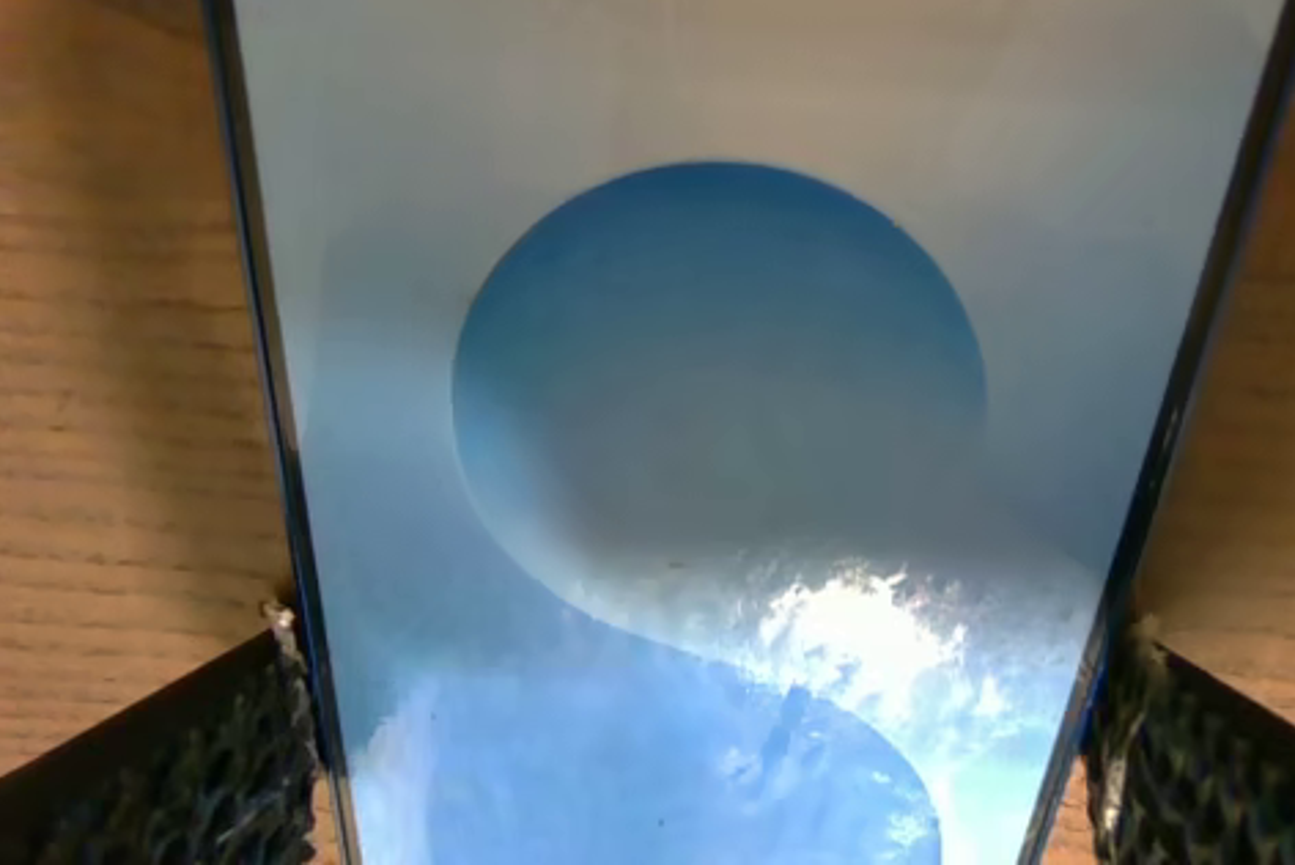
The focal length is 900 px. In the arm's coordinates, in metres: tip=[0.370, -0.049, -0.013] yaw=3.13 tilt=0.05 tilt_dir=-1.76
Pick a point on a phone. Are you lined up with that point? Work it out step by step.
Phone: pixel (747, 166)
Going straight down, the gripper lands at: (711, 687)
Offset right in the picture ≈ 0.002 m
Offset up in the picture ≈ 0.056 m
Picture right, in the arm's axes = (cos(yaw), sin(yaw)) = (cos(3.13), sin(3.13)) = (-1.000, 0.012)
Picture up, in the arm's axes = (-sin(yaw), cos(yaw)) = (-0.012, -1.000)
Move = offset right * picture right + offset up * picture up = 0.002 * (-1.000, 0.012) + 0.056 * (-0.012, -1.000) = (-0.003, -0.056) m
Goal = tip + move = (0.370, -0.049) + (-0.003, -0.056) = (0.367, -0.105) m
Distance to move = sqrt((-0.003)^2 + (-0.056)^2) = 0.056 m
Lined up (within 0.02 m)? 0.056 >= 0.02, so no
